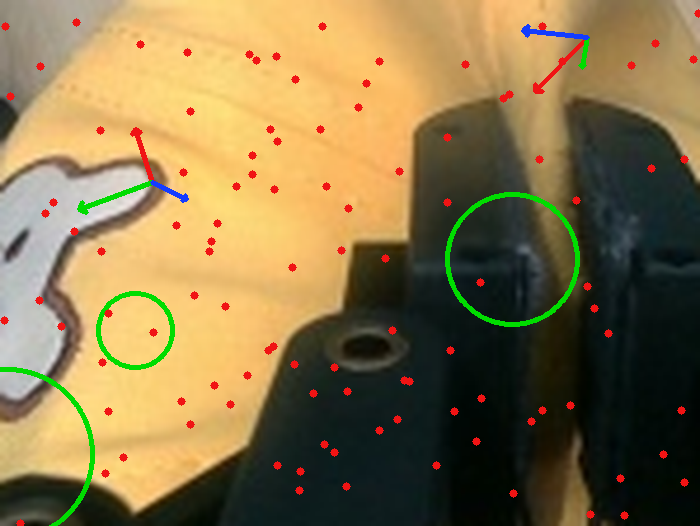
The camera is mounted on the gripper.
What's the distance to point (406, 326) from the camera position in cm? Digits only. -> 7.5
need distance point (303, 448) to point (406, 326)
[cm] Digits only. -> 1.5
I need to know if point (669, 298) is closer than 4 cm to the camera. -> no
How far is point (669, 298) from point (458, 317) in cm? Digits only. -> 1.6
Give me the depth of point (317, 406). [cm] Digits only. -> 6.7
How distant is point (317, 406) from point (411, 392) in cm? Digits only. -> 0.6
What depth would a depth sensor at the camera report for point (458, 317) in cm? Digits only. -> 7.8
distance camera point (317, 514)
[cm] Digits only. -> 5.9
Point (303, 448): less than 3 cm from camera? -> no
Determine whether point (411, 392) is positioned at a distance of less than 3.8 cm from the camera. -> no
